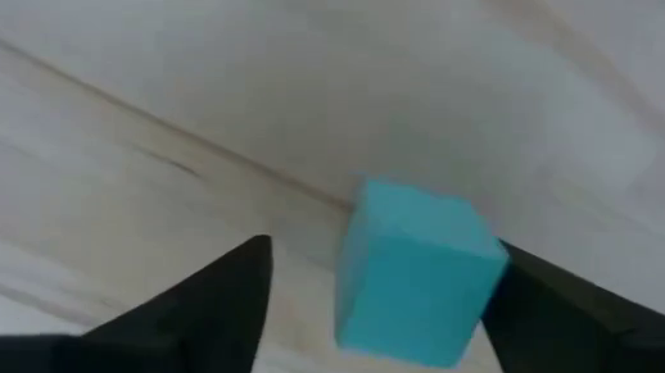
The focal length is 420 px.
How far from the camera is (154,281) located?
0.401 ft

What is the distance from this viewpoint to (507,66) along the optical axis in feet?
0.330

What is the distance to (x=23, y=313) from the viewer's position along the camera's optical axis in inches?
4.95

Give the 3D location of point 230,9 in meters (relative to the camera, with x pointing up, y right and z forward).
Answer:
(0.040, -0.023, 0.094)

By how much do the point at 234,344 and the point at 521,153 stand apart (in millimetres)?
84

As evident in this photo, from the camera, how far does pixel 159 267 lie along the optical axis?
0.395 feet

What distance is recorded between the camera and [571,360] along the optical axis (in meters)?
0.068

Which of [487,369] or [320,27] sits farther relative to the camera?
[487,369]

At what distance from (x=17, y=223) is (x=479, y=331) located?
0.458 feet

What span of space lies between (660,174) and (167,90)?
0.132 metres

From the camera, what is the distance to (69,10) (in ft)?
0.308

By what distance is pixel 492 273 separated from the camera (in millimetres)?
85

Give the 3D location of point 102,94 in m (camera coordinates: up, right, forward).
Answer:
(0.023, -0.056, 0.101)

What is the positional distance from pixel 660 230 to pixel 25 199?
17.8 cm

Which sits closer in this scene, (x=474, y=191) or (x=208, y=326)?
(x=208, y=326)

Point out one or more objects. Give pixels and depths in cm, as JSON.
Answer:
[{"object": "small cyan cube", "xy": [411, 269], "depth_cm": 8.5}]

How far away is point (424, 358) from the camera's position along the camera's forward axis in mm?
92

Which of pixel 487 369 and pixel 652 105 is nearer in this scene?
pixel 652 105
